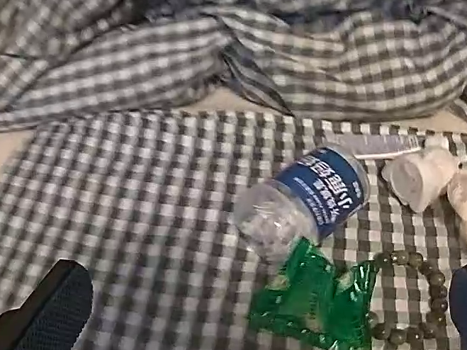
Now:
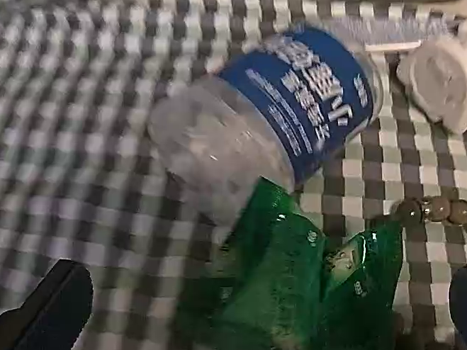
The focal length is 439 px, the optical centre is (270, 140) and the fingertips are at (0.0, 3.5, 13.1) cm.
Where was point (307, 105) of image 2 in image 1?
[327, 197]
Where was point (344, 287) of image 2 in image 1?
[345, 294]
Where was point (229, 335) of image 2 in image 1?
[280, 321]
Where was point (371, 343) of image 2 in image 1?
[359, 327]
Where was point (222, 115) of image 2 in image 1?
[280, 202]
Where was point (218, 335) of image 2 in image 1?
[274, 322]
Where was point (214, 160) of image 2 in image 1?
[274, 226]
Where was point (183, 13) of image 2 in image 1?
[242, 126]
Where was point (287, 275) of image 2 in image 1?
[314, 288]
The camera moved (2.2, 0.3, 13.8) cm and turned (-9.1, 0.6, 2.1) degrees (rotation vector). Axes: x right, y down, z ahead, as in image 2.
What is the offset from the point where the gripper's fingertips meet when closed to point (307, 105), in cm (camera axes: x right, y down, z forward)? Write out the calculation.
In image 1: (327, 197)
Lens distortion: small
With the camera's turn undone = (327, 197) rotated by (9.1, -0.6, -2.1) degrees = (323, 125)
Shift in y = 125 - 105 = 20 px
Pixels from centre = 125 - 140 = -15 px
Depth = (focal length × move down - pixels from centre × move ahead) / shift = (439 × 0.3 - (-15) × 13.8) / 20 = (131.7 - (-207)) / 20 = 338.7 / 20 = 16.9 cm
Right of the camera = (x - centre x) × depth / focal length = (307 - 270) × 16.9 / 439 = 1.4 cm
Down from the camera = (y - centre y) × depth / focal length = (105 - 140) × 16.9 / 439 = -1.3 cm
Offset = (right, down, depth) - fingertips = (1.4, -1.3, 16.9) - (0.0, 3.5, 13.1) = (1.4, -4.8, 3.8) cm
Between the fingers? no
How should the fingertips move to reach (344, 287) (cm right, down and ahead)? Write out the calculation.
In image 1: (345, 294)
Lens distortion: too large to triangulate
Depth ≈ 14.2 cm
Right of the camera ≈ 2.5 cm
Down from the camera ≈ 5.0 cm
Offset = (right, down, depth) - fingertips = (2.5, 5.0, 14.2) - (0.0, 3.5, 13.1) = (2.5, 1.5, 1.1) cm
Between the fingers? maybe
